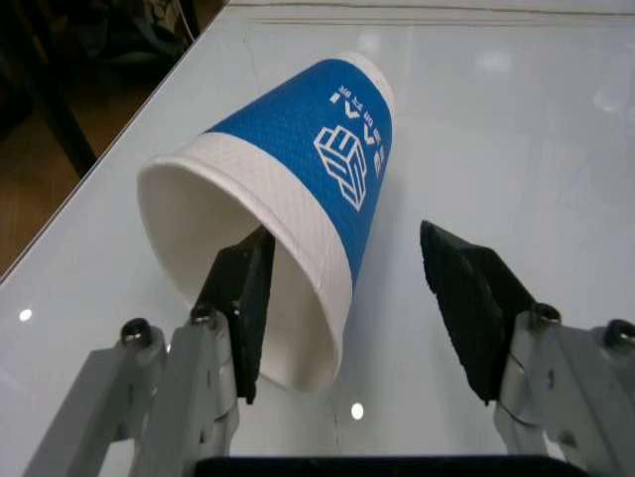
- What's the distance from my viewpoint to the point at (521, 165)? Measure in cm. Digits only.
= 20.9
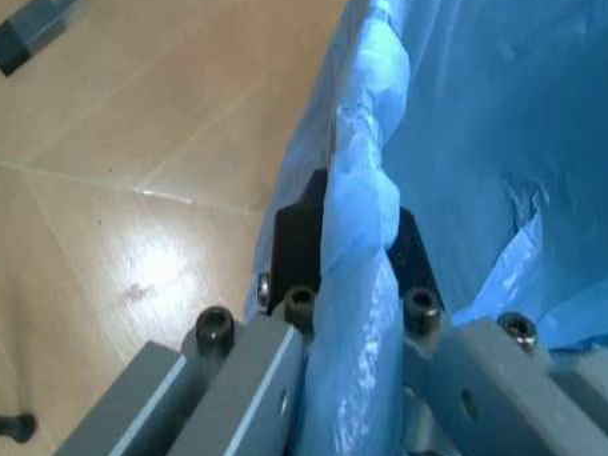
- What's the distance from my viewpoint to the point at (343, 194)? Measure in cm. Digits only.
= 10.1
